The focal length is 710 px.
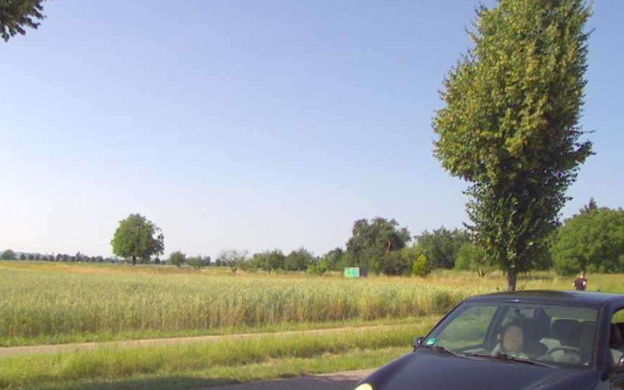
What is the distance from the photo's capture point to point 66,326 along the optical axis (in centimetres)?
1648

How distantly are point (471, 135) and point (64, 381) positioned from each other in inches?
610

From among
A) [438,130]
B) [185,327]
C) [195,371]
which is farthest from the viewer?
[438,130]

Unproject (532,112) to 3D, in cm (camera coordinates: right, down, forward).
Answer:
(583, -205, 2063)

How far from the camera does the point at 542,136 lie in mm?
21206

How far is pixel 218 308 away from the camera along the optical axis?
20.2 metres

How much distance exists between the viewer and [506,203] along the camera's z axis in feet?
69.9

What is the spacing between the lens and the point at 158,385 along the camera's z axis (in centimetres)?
923

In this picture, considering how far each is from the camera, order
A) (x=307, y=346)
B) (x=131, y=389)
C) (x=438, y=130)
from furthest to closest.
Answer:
(x=438, y=130), (x=307, y=346), (x=131, y=389)

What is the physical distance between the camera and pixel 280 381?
401 inches

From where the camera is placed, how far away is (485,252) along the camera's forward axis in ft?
73.2

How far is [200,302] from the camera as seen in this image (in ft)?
65.3

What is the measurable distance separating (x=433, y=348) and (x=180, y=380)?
17.2 ft

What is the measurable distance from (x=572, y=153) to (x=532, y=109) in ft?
5.72

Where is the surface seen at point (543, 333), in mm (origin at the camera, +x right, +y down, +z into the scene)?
(1976, 1173, 6420)

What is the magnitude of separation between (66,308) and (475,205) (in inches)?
503

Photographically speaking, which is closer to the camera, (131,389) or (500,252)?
(131,389)

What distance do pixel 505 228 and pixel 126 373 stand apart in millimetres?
13347

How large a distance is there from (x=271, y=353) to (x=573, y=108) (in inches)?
461

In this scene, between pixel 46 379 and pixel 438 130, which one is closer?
pixel 46 379

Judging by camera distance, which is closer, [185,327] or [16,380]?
[16,380]

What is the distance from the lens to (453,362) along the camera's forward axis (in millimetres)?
5180

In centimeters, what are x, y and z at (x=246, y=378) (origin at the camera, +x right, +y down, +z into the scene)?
(-96, 263, 1029)
